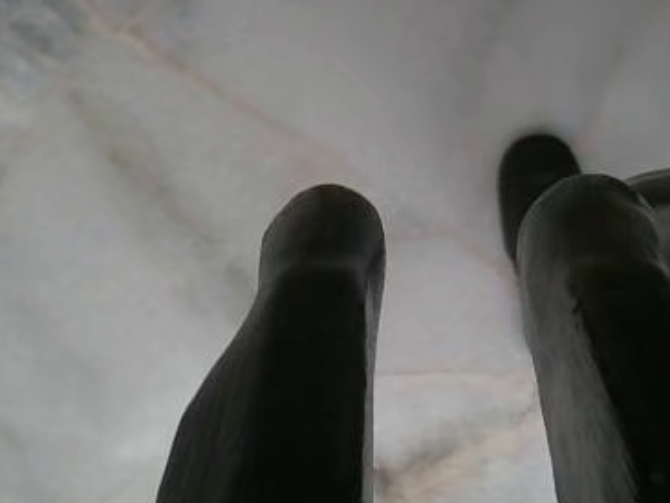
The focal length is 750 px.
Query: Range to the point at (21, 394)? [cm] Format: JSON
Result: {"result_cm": 70.1}
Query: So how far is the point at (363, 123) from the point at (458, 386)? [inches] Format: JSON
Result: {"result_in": 9.0}
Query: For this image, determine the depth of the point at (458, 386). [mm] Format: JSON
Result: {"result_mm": 632}
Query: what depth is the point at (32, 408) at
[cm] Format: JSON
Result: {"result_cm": 70.2}
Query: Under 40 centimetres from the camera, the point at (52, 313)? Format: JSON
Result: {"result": false}
